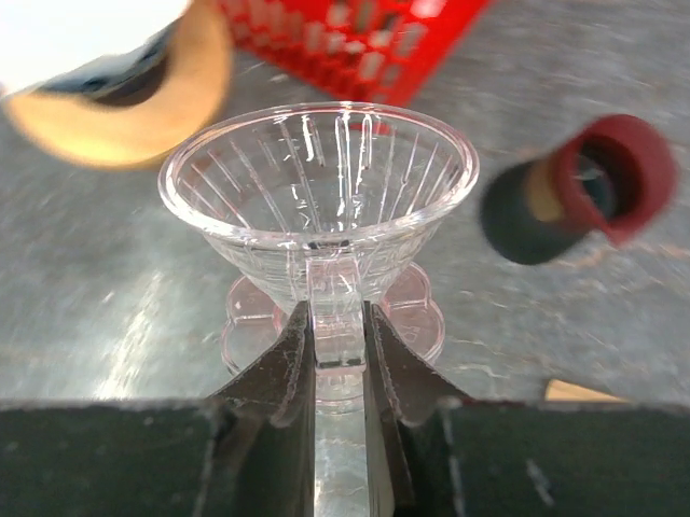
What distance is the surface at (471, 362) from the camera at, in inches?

15.4

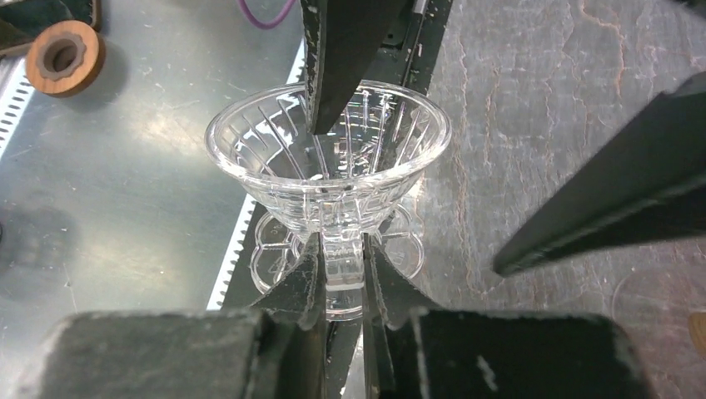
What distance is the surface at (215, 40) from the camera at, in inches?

17.4

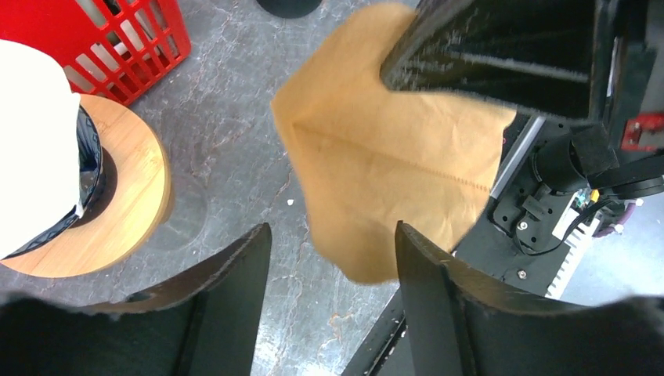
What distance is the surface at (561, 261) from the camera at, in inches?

15.1

